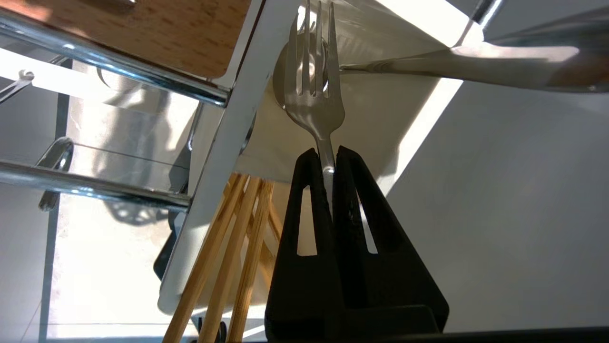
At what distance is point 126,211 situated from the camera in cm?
75.7
